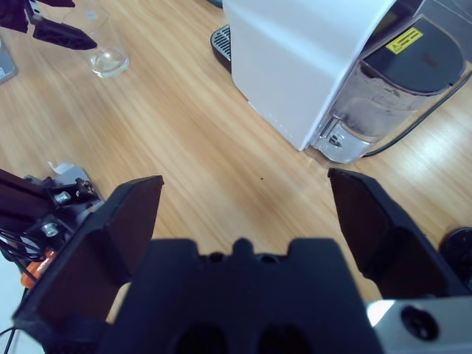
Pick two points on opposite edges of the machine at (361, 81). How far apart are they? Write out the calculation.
Real size ~ 28.4 cm
Edge pixels: (234, 81), (458, 81)
Size in the image = 458 - 234 = 224 px
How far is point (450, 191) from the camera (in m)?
0.326
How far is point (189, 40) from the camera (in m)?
0.420
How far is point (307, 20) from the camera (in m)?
0.200
